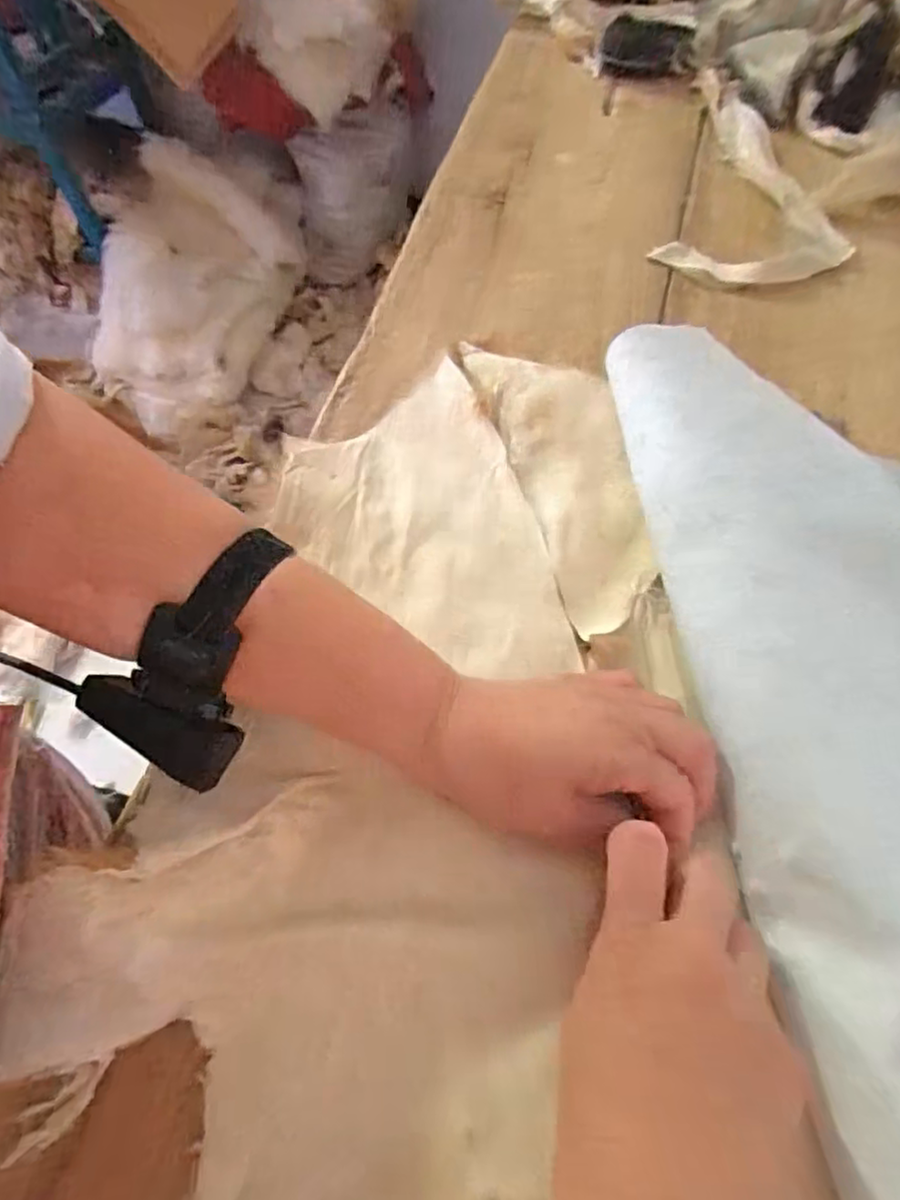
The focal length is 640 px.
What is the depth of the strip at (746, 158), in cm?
54.3
